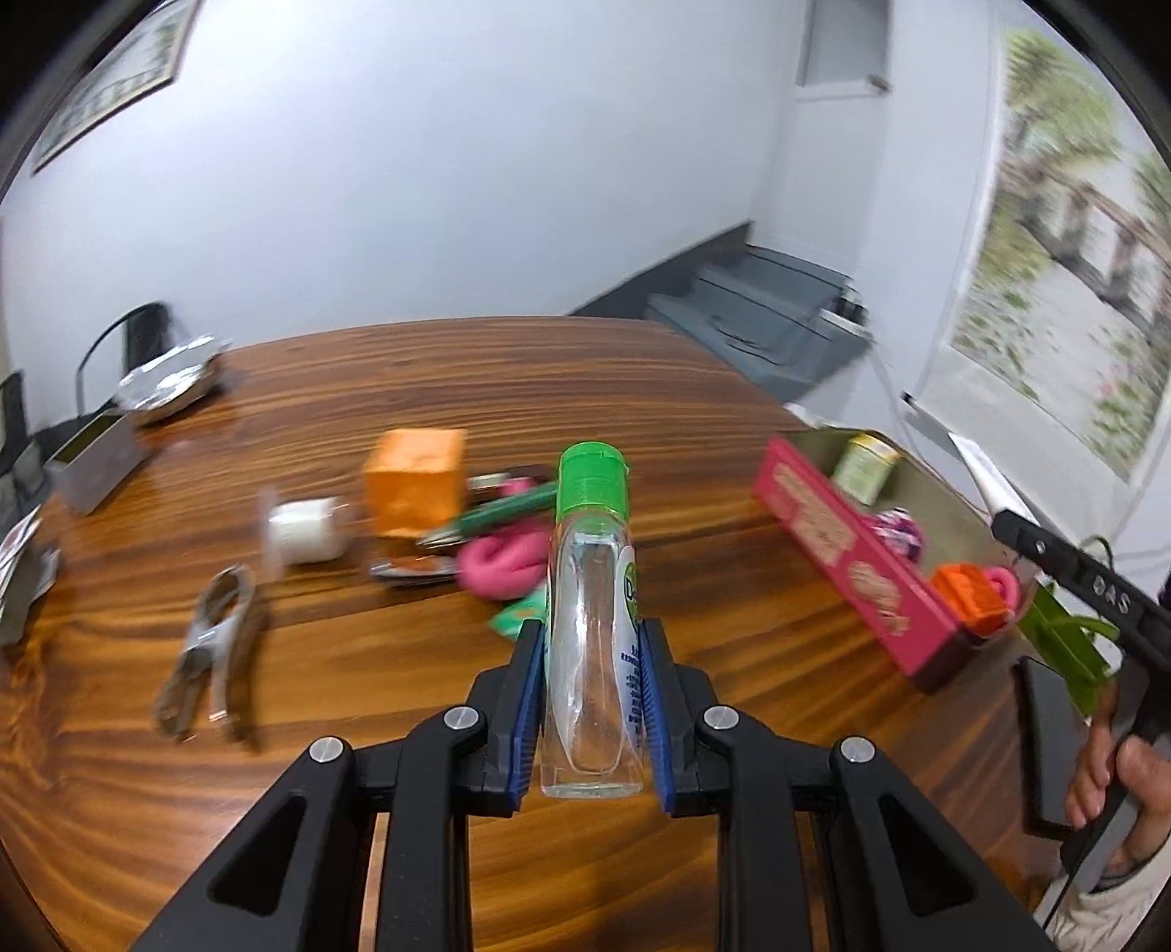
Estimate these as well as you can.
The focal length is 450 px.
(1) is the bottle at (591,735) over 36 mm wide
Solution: No
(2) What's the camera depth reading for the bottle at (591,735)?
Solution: Approx. 91 mm
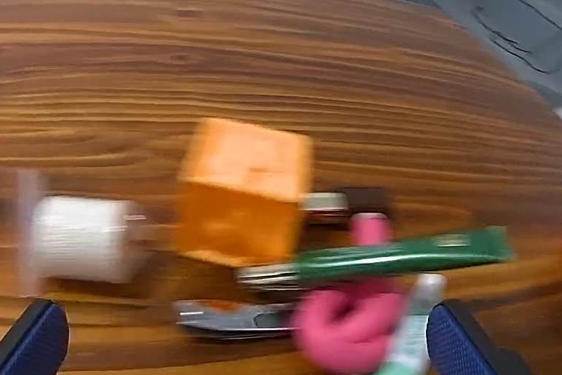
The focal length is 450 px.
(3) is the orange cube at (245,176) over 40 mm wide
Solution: Yes
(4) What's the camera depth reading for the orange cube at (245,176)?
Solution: Approx. 207 mm
